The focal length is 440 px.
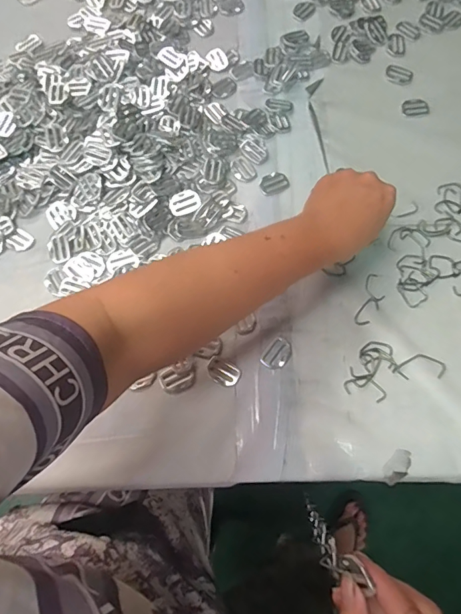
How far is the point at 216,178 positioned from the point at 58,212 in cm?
18.4

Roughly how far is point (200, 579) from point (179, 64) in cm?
60.3

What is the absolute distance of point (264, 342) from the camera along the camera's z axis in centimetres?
44.5

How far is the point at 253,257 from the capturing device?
0.352 m

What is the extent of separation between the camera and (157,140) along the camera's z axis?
0.501 meters

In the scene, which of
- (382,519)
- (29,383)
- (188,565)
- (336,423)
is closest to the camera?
(29,383)

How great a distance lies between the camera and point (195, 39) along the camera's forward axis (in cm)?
57.8

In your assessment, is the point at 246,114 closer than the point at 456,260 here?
No

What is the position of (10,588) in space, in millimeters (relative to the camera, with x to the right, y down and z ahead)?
(-96, 122, 191)

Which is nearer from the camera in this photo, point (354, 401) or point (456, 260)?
point (354, 401)

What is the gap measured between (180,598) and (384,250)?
16.06 inches

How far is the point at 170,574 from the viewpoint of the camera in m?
0.430

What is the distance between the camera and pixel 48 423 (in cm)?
24.1

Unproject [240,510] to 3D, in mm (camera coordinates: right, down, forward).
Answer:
(22, 463, 1000)

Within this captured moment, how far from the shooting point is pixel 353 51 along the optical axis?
564mm

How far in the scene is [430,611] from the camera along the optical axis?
249 mm

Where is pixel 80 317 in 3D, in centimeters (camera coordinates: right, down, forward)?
(-9.9, 0.7, 28.9)

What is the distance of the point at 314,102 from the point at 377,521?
3.116 ft

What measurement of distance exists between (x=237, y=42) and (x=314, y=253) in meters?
0.366

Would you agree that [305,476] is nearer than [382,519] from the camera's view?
Yes

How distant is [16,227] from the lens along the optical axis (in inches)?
19.57

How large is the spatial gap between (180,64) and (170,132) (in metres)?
0.111

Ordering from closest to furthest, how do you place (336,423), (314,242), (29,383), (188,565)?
(29,383) → (314,242) → (336,423) → (188,565)
